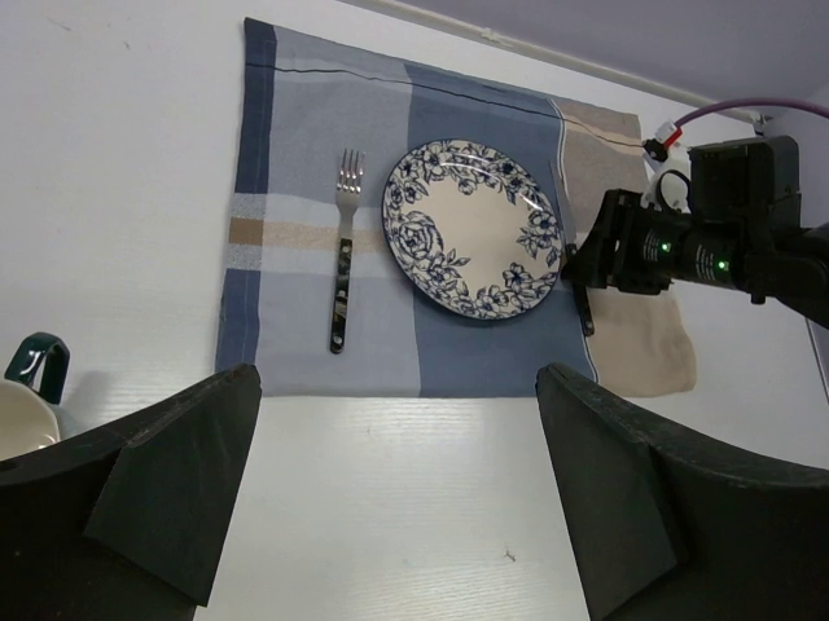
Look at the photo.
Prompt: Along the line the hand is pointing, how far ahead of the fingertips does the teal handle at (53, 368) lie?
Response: roughly 10.0 centimetres

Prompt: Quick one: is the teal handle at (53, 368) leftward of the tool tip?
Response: yes

